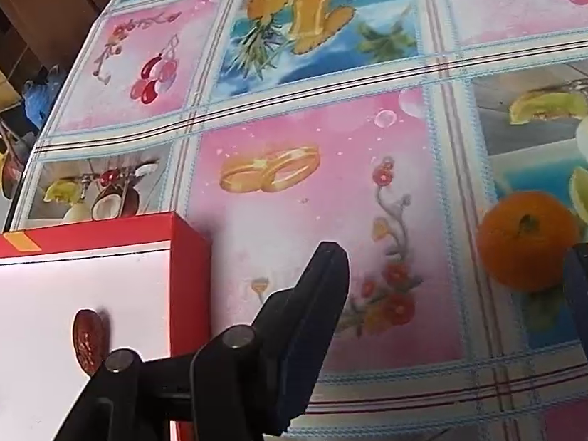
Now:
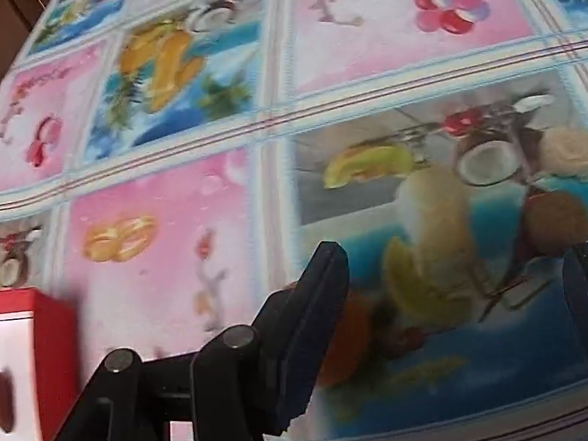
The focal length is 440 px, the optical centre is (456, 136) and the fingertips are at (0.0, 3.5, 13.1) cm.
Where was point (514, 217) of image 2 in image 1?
out of view
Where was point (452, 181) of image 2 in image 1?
out of view
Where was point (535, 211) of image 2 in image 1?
out of view
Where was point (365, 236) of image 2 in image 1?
[551, 166]
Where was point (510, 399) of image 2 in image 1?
out of view
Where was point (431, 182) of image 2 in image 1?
out of view
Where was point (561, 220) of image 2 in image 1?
out of view
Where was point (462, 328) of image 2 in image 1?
out of view
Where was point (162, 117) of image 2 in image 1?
[314, 58]
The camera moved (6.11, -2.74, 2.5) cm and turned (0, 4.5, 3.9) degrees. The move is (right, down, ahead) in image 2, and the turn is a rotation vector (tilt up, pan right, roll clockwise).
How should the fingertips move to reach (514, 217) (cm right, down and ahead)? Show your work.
Match in image 1: out of view, so can't triangulate
Estimated depth ≈ 16.0 cm
Right of the camera = (x - centre x) · depth / focal length = (514 - 456) · 16.0 / 440 = 2.1 cm
Down from the camera = (y - centre y) · depth / focal length = (217 - 136) · 16.0 / 440 = 2.9 cm
Offset = (right, down, depth) - fingertips = (2.1, 2.9, 16.0) - (0.0, 3.5, 13.1) = (2.1, -0.6, 2.9) cm
Between the fingers? no
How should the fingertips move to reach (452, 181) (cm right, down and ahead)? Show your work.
Match in image 1: out of view, so can't triangulate
Estimated depth ≈ 17.0 cm
Right of the camera = (x - centre x) · depth / focal length = (452 - 456) · 17.0 / 440 = -0.2 cm
Down from the camera = (y - centre y) · depth / focal length = (181 - 136) · 17.0 / 440 = 1.7 cm
Offset = (right, down, depth) - fingertips = (-0.2, 1.7, 17.0) - (0.0, 3.5, 13.1) = (-0.2, -1.8, 3.9) cm
Between the fingers? no
